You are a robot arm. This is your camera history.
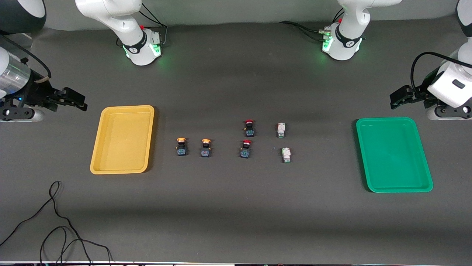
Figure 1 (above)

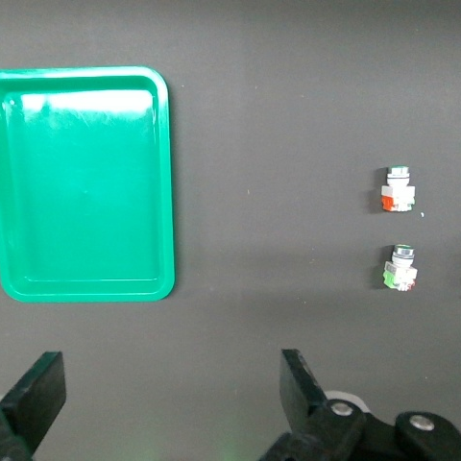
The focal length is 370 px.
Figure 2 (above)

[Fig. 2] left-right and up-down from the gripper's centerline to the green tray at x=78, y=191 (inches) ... left by 6.6, up by 3.6
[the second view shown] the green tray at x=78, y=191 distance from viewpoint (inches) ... 21.8
